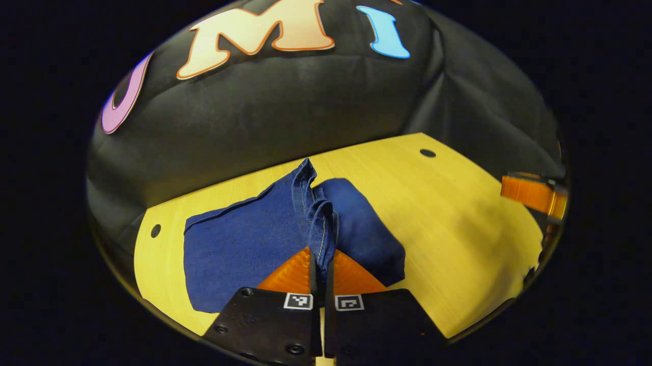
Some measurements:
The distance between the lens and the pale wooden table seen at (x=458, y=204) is 24.7 cm.
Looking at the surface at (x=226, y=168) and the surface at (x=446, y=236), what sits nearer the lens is the surface at (x=446, y=236).
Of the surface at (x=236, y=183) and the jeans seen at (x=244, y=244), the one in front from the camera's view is the jeans seen at (x=244, y=244).
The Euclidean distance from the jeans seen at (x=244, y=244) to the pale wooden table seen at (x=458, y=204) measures 39.2 cm.
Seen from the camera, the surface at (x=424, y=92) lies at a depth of 34.0 cm.
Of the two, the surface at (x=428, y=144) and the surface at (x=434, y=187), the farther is the surface at (x=428, y=144).
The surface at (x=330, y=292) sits 7.4 cm from the camera.
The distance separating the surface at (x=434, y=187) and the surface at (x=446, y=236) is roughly 12.9 cm.
